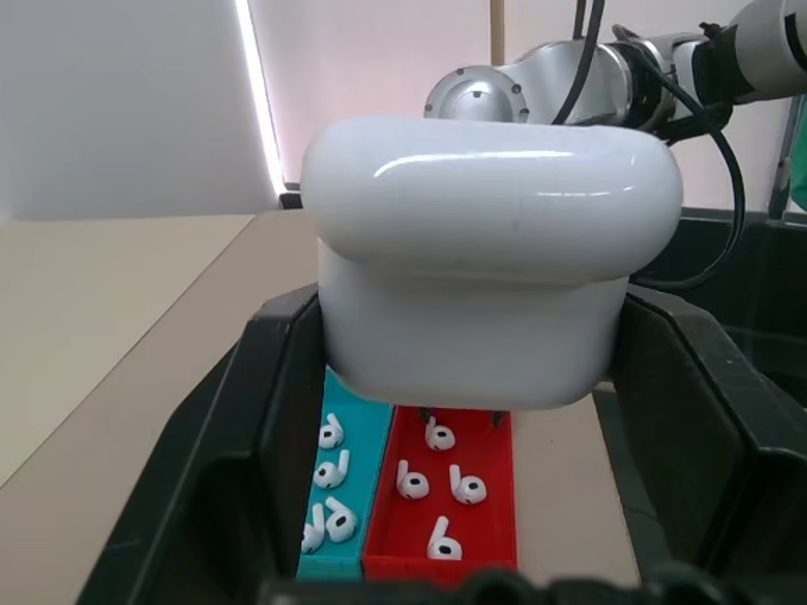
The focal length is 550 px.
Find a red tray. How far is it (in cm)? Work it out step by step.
Pixel: (402, 521)
Edges: (377, 494), (512, 500)
Span in the image = √((512 - 377)² + (500 - 494)²) = 135 px
Physical span ≈ 7.3 cm
Distance = focal length × physical span / span in the image = 550 × 7.3 / 135 = 29.7 cm
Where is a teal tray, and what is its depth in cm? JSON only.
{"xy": [365, 419], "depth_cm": 36.9}
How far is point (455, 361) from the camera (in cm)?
9.1
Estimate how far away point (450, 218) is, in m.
0.071
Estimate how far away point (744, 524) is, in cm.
6.3
